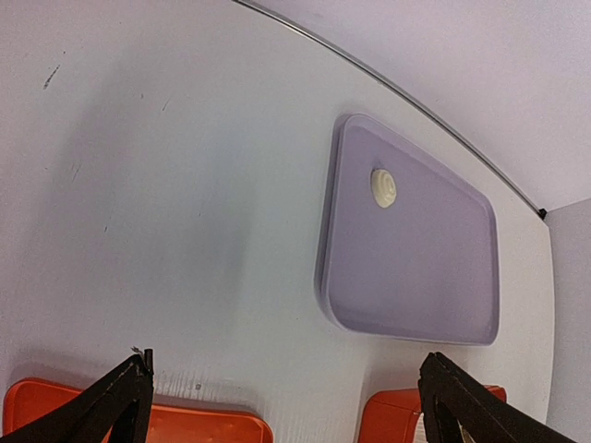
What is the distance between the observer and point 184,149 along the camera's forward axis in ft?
0.752

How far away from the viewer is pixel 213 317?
20.7 centimetres

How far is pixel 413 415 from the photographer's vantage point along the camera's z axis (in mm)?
197

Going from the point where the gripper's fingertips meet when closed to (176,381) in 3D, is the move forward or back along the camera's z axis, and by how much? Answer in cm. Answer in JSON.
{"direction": "forward", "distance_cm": 8.8}

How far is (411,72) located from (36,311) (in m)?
0.497

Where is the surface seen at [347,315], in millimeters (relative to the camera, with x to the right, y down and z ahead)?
(52, 84, 256)

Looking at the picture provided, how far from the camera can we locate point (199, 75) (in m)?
0.253

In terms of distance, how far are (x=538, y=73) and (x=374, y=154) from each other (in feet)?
1.003

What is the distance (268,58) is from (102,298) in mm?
267

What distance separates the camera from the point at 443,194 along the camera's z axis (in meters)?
0.372

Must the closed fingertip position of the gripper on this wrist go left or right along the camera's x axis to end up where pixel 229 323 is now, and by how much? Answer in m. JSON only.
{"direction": "left", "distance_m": 0.040}

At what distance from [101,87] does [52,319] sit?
6.99 inches

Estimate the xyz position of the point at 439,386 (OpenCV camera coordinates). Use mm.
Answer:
(47, 53, 80)

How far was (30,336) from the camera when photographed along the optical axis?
143mm

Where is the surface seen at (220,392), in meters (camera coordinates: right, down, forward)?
(-0.046, 0.123, 0.192)

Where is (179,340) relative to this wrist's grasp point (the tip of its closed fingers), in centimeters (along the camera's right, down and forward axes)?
(-7.1, 3.0, 9.8)

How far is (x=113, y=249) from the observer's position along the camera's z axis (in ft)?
0.612

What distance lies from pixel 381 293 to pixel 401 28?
321 millimetres

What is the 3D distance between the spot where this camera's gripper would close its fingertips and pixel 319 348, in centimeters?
15.6

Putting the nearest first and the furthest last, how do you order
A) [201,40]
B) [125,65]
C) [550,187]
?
[125,65] < [201,40] < [550,187]

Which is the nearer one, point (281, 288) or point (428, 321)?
point (281, 288)

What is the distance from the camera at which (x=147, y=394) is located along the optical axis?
88mm

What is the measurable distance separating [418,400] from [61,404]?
0.877 feet

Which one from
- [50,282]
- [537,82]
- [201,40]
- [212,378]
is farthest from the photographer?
[537,82]

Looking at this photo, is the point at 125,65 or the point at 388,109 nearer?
the point at 125,65

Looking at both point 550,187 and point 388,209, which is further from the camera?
point 550,187

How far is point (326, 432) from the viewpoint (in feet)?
0.715
